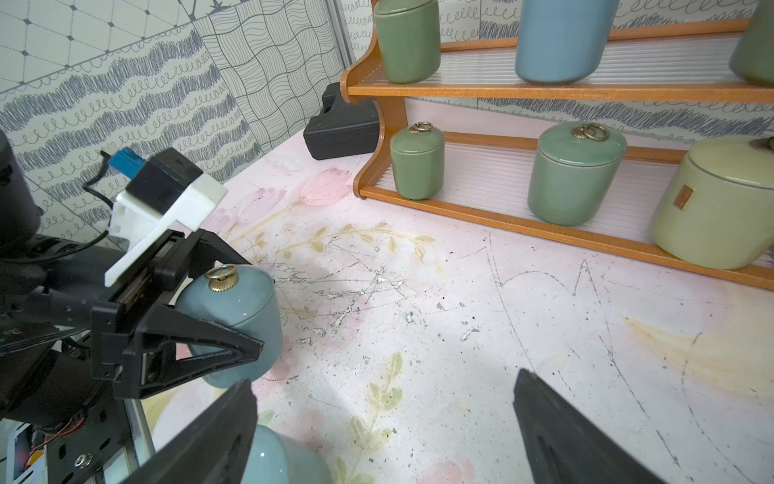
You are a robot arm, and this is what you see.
the light blue glossy ceramic canister seen at 562,27 z-depth	9.0 inches.
the green canister seen at 417,142 camera distance	13.9 inches.
depth at the green jar seen at 579,153	10.7 inches.
